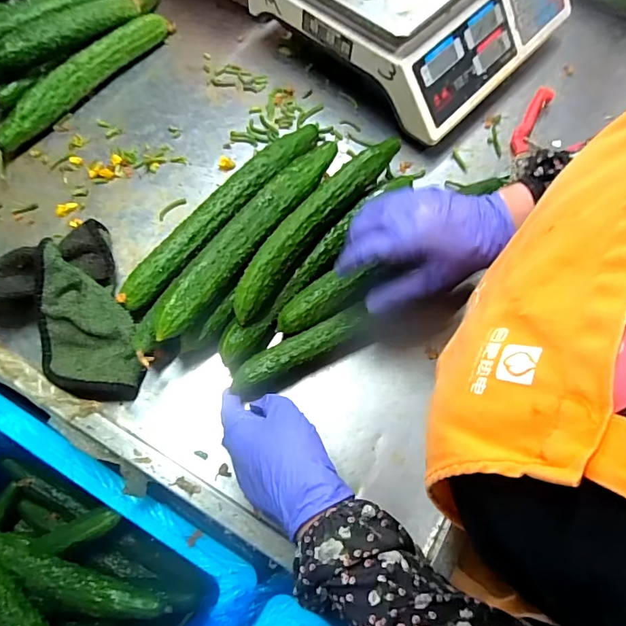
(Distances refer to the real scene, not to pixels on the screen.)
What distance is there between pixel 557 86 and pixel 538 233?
0.52 m

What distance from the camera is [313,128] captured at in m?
0.55

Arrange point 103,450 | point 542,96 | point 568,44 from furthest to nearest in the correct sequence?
point 568,44 → point 542,96 → point 103,450

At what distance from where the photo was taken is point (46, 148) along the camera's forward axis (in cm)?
55.3

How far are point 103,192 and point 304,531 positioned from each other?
44.6 cm

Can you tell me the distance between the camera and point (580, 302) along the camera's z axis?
193 mm

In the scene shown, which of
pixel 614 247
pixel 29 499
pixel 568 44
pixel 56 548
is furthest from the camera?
pixel 568 44

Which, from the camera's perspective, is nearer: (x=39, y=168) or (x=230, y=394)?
(x=230, y=394)

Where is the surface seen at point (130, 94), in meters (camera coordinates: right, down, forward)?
(-0.243, -0.289, 0.602)

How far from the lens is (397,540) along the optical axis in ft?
0.99

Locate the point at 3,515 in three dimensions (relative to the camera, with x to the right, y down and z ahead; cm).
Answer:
(-38.0, 24.9, 53.0)

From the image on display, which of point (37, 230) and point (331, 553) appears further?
point (37, 230)

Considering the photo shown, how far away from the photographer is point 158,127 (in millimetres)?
578

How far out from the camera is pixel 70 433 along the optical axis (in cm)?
40.3

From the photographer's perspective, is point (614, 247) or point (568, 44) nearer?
point (614, 247)

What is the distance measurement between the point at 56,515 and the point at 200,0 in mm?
731

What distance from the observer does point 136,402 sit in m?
0.44

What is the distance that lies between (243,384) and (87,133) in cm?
39.6

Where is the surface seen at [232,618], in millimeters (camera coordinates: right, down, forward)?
(-75, 287, 405)

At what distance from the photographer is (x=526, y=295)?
224mm

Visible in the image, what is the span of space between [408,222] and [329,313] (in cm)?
12.8

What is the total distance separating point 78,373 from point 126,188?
0.24 m

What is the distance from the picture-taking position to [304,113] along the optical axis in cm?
59.6
